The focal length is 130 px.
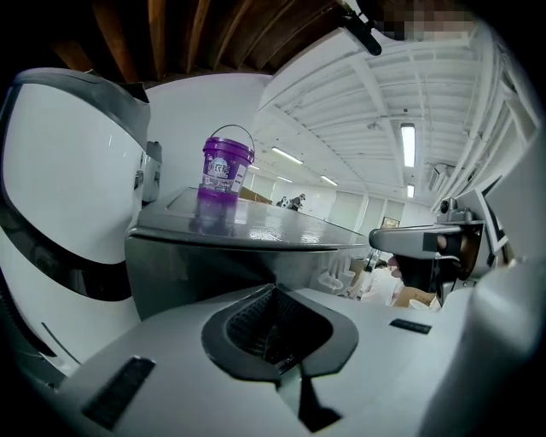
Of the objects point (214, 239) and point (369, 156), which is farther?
point (369, 156)

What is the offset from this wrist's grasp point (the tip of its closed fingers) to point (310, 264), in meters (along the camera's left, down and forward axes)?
(-0.033, -0.005, 0.021)

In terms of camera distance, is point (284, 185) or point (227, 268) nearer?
point (227, 268)

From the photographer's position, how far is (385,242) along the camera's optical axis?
0.12 meters

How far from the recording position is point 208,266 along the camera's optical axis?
83mm

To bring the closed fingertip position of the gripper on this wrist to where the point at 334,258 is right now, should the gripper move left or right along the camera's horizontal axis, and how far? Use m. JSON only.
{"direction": "right", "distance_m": 0.070}

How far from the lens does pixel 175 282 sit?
0.07m

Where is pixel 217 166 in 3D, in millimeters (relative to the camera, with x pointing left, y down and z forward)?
(152, -149, 331)

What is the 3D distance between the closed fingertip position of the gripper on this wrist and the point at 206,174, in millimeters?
352

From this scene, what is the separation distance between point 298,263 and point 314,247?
0.02 metres

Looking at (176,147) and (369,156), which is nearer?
(176,147)

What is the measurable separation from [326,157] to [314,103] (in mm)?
1842

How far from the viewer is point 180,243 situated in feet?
0.24

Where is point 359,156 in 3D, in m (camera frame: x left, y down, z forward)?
(-2.184, -1.564, 2.673)

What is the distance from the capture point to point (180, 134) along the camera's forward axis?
960 millimetres

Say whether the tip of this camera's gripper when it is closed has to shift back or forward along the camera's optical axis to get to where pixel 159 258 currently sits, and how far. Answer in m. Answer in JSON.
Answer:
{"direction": "back", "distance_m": 0.045}

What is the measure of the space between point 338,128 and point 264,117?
1.46 m

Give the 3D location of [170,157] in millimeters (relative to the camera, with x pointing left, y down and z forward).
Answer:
(987, -598, 984)

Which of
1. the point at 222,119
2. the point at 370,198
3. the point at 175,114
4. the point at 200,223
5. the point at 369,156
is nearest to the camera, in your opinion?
the point at 200,223

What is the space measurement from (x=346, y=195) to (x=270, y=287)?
6367 millimetres

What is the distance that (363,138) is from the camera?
1979mm

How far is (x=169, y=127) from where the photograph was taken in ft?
2.86

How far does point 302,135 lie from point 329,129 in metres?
0.61

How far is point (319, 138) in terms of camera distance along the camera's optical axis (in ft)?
8.72

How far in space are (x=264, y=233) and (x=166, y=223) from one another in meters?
0.09

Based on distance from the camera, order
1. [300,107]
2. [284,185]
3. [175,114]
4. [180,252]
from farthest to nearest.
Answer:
[284,185] > [300,107] > [175,114] > [180,252]

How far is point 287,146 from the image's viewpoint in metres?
3.41
